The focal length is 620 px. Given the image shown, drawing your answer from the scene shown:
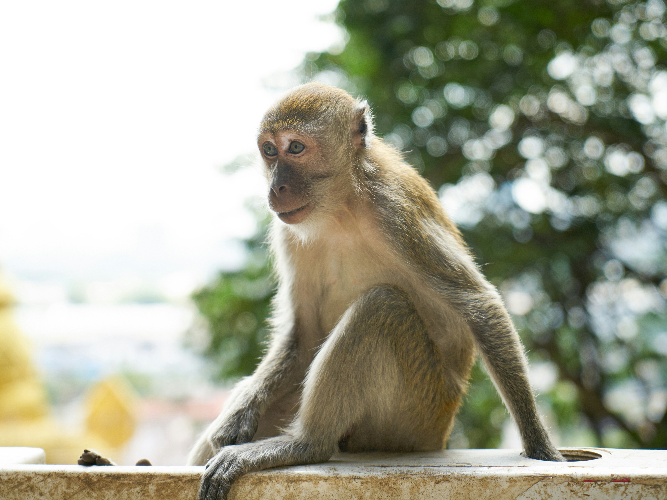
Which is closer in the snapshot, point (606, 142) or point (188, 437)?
point (606, 142)

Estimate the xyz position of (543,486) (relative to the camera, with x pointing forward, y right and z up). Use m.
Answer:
(2.33, 0.79, -0.89)

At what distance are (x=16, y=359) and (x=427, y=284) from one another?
7565mm

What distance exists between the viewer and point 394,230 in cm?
281

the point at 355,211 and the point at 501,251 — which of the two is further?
the point at 501,251

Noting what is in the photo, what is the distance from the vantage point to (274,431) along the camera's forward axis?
127 inches

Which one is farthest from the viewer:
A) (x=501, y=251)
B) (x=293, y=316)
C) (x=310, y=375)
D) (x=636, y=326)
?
(x=636, y=326)

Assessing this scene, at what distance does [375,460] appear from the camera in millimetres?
2729

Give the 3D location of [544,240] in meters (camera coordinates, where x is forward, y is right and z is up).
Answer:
(7.33, 2.48, 0.12)

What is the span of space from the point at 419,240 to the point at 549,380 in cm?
658

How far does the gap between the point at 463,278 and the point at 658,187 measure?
5.77 metres

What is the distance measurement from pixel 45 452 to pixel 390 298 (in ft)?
7.16

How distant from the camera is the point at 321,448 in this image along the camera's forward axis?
2.64 meters

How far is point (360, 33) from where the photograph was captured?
6.54 m

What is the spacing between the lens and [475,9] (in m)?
6.53

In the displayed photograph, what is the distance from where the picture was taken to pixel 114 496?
8.04ft

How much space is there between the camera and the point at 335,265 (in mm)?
3106

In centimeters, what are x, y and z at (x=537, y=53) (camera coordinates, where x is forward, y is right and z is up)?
(667, 218, 211)

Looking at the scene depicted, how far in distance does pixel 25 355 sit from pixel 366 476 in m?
7.63

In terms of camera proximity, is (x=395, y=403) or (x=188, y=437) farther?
(x=188, y=437)

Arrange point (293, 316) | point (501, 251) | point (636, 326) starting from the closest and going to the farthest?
point (293, 316), point (501, 251), point (636, 326)

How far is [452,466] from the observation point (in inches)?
99.8

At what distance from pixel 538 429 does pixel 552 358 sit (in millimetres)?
5618
